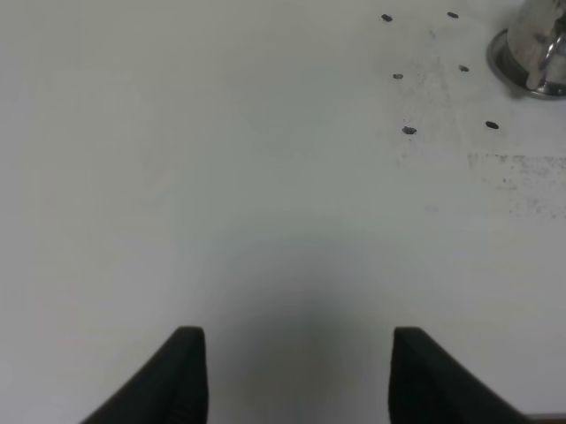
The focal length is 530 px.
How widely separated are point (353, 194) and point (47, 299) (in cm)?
22.7

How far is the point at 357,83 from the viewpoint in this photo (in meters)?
0.49

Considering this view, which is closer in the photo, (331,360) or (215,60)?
(331,360)

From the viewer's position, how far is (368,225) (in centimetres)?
39.9

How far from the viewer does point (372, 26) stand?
1.762 feet

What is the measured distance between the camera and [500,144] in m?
0.45

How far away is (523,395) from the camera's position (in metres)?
0.34

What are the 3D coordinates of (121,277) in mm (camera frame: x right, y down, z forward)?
(-112, 43, 363)

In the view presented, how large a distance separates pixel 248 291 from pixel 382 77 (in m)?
0.25

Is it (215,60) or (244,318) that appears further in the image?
(215,60)

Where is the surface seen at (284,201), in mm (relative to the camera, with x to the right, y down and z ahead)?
(-3, -9, 407)

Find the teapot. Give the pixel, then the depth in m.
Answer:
(535, 45), 0.449 m

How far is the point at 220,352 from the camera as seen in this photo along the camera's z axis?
1.113ft

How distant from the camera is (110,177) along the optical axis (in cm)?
41.1

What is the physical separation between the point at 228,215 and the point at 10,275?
0.15 m

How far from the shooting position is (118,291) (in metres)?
0.36

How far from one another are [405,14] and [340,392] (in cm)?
39.3
